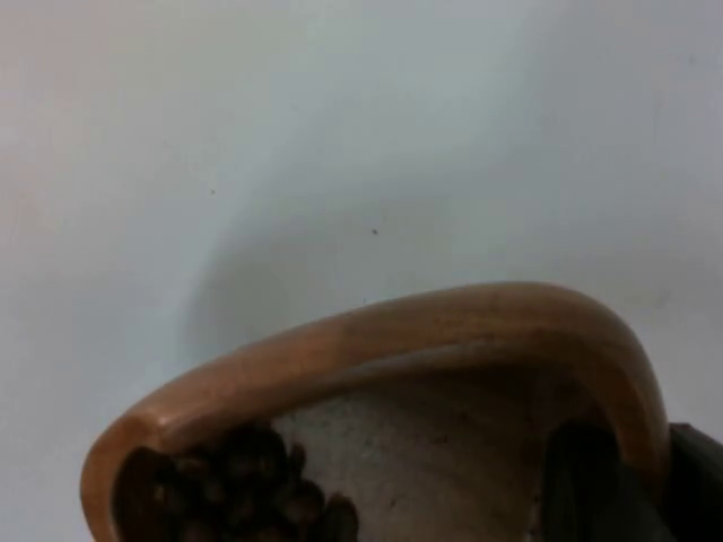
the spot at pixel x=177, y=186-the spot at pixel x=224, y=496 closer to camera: The spot at pixel x=224, y=496
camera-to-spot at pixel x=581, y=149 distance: 16.6 cm
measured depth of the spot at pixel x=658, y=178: 16.6 cm
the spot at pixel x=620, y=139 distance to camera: 16.6 cm
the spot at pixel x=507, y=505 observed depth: 13.0 cm
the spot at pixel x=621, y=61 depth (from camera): 16.5 cm
